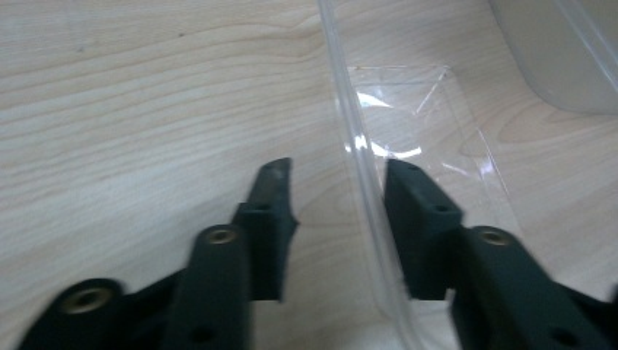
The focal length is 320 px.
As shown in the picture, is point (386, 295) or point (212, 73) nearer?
point (386, 295)

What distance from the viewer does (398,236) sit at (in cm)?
9.4

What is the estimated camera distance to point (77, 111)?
0.163 metres

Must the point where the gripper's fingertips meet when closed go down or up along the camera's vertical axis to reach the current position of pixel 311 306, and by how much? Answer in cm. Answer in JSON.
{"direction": "down", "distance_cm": 4.8}

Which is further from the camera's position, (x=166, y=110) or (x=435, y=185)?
(x=166, y=110)

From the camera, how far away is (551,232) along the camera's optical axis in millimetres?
160

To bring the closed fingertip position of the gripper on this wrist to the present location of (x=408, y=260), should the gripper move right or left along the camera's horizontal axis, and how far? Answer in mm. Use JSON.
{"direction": "right", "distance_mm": 18}

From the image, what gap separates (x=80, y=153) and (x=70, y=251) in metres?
0.048

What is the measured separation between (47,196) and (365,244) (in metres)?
0.147

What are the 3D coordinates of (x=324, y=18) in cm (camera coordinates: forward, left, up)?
(21.1, -1.0, 10.5)

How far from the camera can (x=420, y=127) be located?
0.180m

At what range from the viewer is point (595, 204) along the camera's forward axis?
0.170 meters

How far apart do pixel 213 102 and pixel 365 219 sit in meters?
0.102

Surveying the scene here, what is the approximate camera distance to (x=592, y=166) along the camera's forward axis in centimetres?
18.0

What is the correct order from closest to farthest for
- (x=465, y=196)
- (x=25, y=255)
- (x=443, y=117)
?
1. (x=25, y=255)
2. (x=465, y=196)
3. (x=443, y=117)

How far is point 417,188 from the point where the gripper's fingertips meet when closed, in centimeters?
3.4

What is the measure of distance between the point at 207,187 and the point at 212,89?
5.9 centimetres

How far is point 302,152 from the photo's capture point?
16.6 cm

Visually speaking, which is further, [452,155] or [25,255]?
[452,155]

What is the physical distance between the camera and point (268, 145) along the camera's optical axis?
16.6 centimetres

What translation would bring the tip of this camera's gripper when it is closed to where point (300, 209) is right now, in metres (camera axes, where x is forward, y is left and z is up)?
(0.039, 0.013, -0.009)

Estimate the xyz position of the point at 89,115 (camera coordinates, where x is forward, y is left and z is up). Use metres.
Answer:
(0.162, 0.114, 0.031)

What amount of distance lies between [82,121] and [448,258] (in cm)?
17.8

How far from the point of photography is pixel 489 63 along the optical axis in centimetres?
20.8

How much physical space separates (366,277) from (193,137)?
0.110m

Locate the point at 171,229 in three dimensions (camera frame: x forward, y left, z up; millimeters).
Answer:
(142, 62, -24)

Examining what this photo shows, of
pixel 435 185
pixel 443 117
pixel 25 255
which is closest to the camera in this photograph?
pixel 435 185
